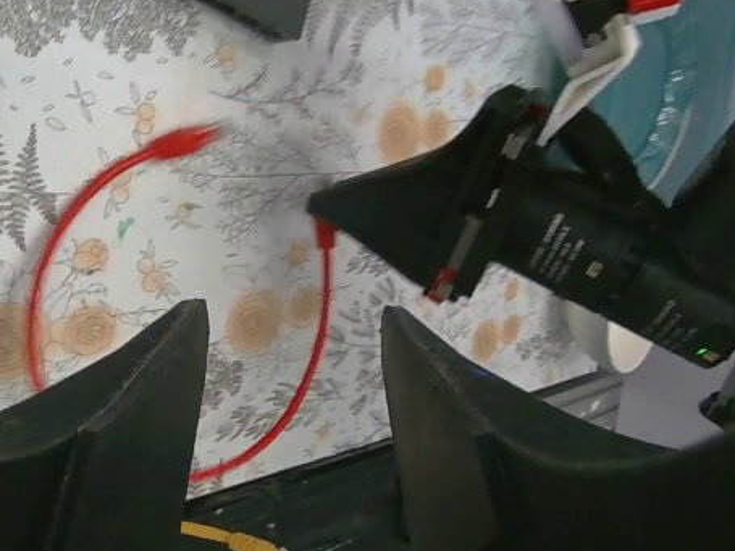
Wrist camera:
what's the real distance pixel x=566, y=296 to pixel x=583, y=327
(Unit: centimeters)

About 37.3 cm.

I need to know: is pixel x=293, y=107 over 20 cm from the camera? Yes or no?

yes

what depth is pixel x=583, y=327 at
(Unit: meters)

Roughly 0.655 m.

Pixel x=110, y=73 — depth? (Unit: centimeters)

It's 30.0 cm away.

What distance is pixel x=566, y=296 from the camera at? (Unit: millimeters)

That's 305 mm.

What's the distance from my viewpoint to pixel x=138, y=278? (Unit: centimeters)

Looks like 33.3 cm.

